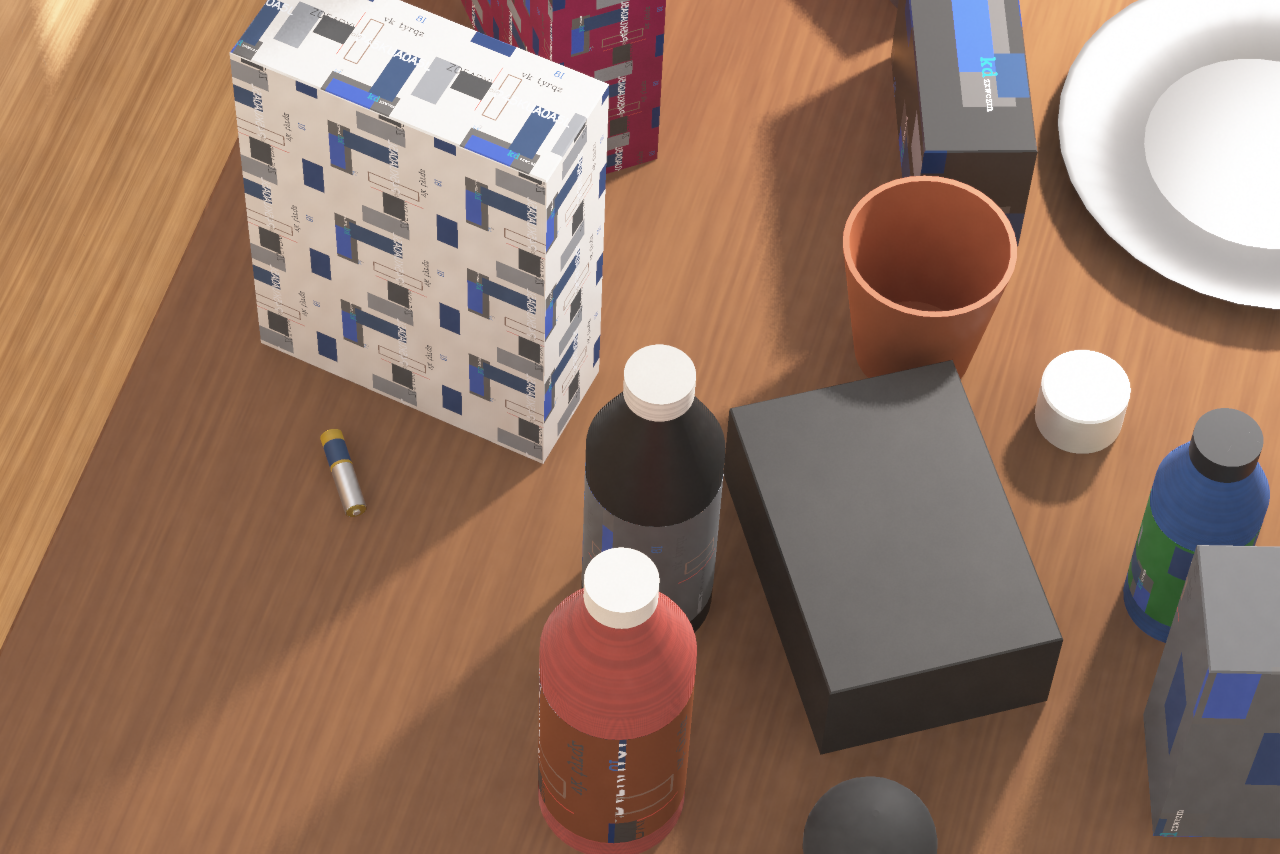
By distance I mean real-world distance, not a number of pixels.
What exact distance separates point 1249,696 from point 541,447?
0.367m

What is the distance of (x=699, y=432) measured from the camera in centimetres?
146.6

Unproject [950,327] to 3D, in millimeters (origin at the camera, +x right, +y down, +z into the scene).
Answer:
(142, -46, 1592)

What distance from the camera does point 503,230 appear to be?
4.888ft

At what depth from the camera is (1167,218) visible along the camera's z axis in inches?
67.32

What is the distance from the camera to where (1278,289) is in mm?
1681

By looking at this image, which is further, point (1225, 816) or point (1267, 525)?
point (1267, 525)

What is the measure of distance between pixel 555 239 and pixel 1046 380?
0.271 metres

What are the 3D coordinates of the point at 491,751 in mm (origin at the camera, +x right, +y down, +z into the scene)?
(-66, 144, 1546)

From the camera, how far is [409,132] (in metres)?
1.464

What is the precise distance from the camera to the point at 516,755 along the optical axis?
1.546 metres

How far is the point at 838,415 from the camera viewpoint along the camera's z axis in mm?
1581

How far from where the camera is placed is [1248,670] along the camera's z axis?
1.409m

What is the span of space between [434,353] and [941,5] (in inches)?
12.22

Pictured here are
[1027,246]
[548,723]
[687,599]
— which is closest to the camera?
[548,723]

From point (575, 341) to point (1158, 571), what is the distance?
0.933ft

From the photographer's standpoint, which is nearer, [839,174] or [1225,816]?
[1225,816]
